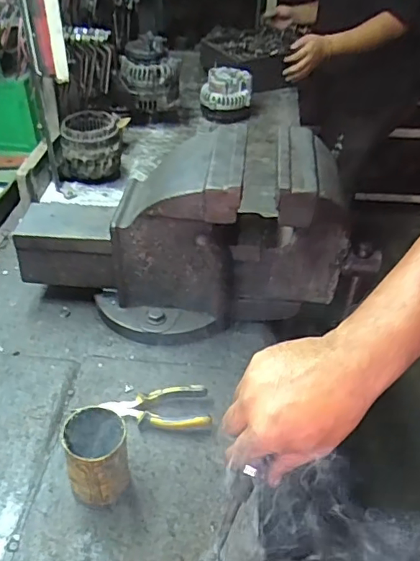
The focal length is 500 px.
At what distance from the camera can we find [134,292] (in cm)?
81.8

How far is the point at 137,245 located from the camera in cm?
76.3

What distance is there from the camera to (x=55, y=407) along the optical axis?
692 mm

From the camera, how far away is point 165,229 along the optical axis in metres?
0.73

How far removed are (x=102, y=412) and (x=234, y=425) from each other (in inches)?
7.79

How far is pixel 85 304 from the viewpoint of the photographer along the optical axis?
0.88 meters

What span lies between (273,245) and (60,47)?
0.56 meters

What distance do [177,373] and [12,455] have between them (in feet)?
0.90

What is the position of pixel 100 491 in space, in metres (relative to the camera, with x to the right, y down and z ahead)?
(-0.129, 0.249, 0.546)

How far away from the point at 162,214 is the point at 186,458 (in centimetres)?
33.8

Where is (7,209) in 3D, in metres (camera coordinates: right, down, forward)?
(-0.445, -0.153, 1.085)

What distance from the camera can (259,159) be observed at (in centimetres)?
133.4

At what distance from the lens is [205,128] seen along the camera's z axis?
1494mm

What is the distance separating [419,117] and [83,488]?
8.474ft

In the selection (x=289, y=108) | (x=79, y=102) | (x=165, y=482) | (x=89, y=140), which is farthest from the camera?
(x=289, y=108)

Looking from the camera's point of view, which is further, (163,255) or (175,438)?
(163,255)

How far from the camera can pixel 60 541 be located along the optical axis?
0.54 metres

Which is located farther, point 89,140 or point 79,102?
point 79,102

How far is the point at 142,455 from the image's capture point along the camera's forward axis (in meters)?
0.65

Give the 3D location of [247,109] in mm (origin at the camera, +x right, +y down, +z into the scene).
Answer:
(101, -480, 1543)

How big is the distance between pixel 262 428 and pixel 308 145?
486 millimetres

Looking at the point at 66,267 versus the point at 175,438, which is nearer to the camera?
the point at 175,438

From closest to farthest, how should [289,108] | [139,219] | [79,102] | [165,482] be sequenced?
[165,482], [139,219], [79,102], [289,108]
